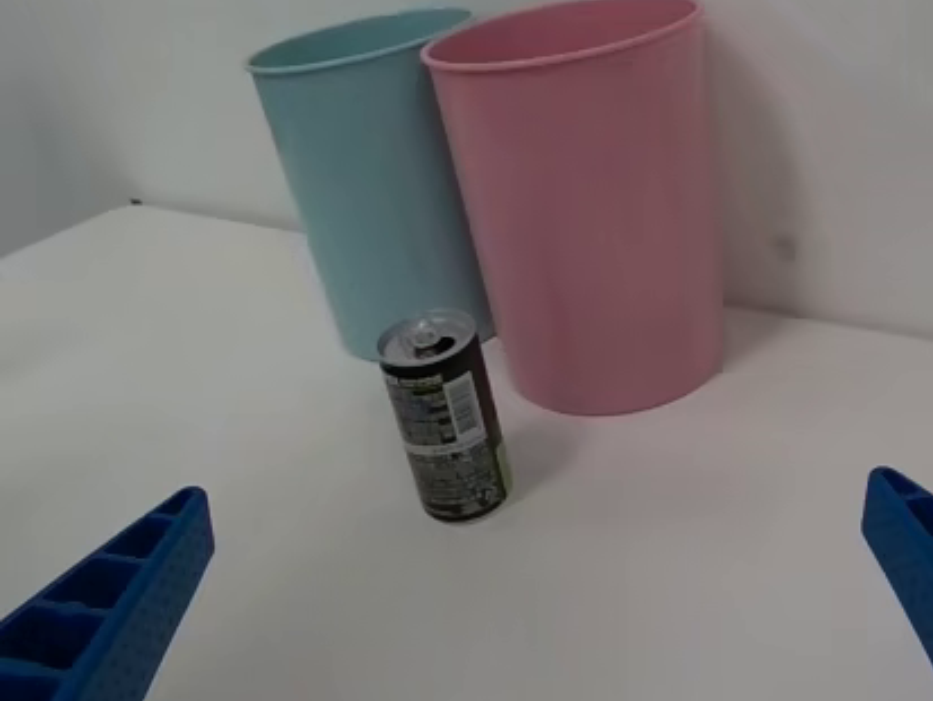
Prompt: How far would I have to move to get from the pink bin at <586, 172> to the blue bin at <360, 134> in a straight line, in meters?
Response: 0.164 m

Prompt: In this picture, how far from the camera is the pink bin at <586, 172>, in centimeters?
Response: 47.1 cm

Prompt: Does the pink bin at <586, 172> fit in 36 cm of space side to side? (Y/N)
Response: Y

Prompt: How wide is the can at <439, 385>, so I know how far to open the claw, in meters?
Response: 0.048 m

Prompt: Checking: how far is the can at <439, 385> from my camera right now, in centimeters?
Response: 43.8 cm

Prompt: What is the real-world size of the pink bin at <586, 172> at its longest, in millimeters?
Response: 265 mm

